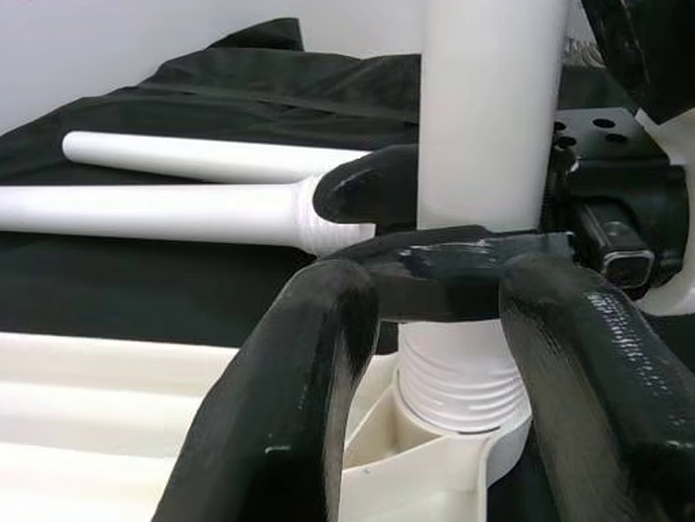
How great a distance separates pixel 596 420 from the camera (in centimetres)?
6.0

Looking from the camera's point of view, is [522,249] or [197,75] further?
[197,75]

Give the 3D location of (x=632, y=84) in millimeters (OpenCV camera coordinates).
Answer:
(76, -47, 140)

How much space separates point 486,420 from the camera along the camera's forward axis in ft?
0.67

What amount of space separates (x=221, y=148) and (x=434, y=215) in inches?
13.23

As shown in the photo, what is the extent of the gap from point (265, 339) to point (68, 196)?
0.38m

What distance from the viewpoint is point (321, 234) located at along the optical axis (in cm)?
33.2

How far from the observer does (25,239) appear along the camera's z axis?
16.42 inches

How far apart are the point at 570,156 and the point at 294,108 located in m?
0.48

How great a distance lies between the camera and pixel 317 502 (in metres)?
0.06

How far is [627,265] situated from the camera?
13.9 cm

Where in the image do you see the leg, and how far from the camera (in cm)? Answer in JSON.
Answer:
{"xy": [490, 81], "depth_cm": 14.2}

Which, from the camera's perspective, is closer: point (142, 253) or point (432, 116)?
point (432, 116)

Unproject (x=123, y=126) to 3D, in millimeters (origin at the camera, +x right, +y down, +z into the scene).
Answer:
(-211, -128, 534)

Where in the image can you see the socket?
(503, 457)

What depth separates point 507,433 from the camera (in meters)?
0.21

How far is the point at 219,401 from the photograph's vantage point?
6.4cm

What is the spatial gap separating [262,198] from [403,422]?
186 mm

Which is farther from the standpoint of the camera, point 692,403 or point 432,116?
point 432,116
